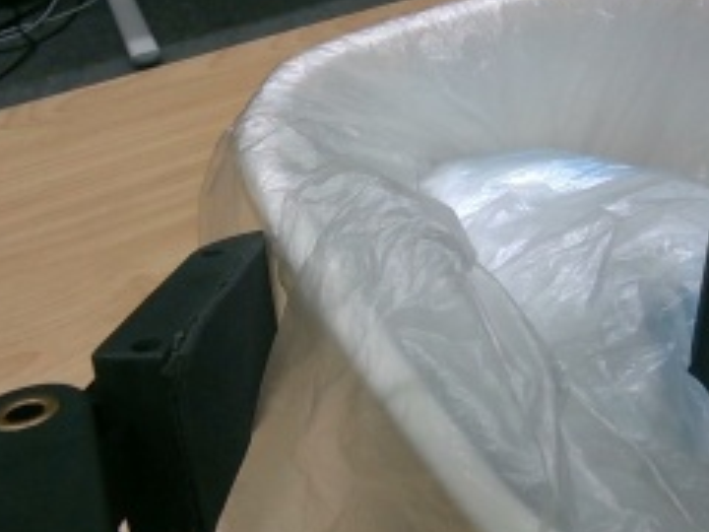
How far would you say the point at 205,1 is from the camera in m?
1.876

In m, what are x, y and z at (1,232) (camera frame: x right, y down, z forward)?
(-0.168, -0.016, 0.331)

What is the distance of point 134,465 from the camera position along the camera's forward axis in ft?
0.245

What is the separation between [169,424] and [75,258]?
0.873 feet

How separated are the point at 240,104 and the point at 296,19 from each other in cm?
151.3

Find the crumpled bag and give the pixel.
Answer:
(580,267)

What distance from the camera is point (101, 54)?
5.614 ft

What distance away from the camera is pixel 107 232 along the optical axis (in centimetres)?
32.6

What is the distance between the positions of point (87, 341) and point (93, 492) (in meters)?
0.241

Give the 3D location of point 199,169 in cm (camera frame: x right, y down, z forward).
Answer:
(-8.1, -5.1, 35.3)

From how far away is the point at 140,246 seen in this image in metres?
0.317

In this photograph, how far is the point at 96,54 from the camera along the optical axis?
171.9 cm

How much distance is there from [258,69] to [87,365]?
0.723ft

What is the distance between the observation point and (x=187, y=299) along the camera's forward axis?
0.084m

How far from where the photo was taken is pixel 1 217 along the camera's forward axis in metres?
0.338
